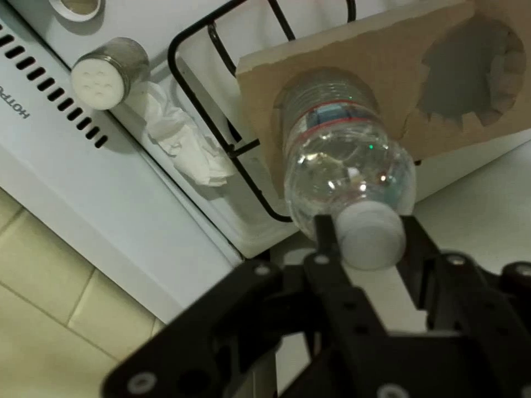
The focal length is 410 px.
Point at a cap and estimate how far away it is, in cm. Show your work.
Position in the image: (368, 223)
Opposite edges: (364, 201), (377, 268)
Size in pixels = √((377 − 364)² + (268 − 201)²) = 68 px
Physical size ≈ 2.7 cm
Depth = focal length × physical size ÷ size in pixels = 410 × 2.7 ÷ 68 = 16.3 cm
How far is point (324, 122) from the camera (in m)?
0.22
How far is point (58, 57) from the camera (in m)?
0.39
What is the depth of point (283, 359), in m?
0.44
